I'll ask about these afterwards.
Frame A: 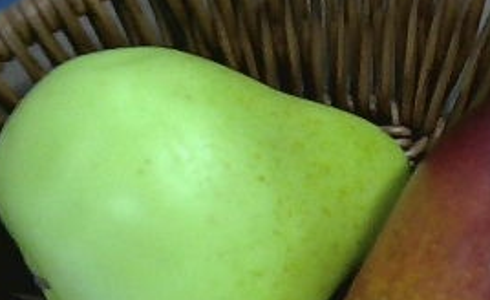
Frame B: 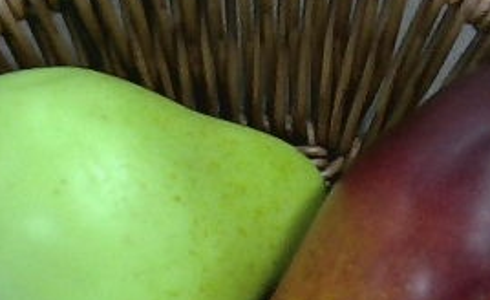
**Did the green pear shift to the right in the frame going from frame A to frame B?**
no

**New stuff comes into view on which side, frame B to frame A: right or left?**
left

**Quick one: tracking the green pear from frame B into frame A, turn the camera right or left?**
right

